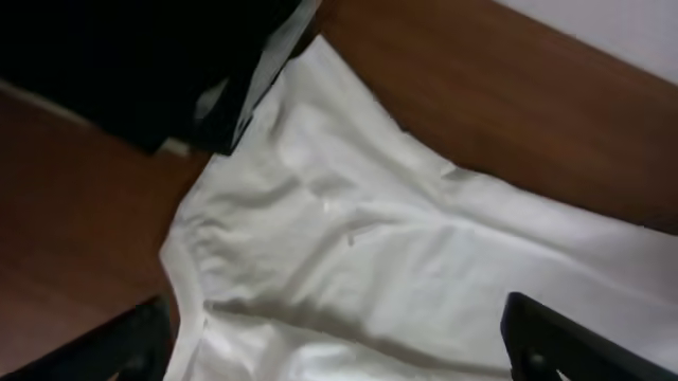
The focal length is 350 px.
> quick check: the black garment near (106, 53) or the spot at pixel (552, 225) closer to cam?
Looks like the black garment near (106, 53).
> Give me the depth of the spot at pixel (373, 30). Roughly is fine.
Around 34 cm.
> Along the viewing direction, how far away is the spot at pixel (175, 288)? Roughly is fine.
It's 27 cm away.
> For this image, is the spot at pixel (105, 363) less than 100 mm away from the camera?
Yes
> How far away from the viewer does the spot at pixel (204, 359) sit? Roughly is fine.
26 cm.
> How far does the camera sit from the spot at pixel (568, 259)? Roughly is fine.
32 cm from the camera.
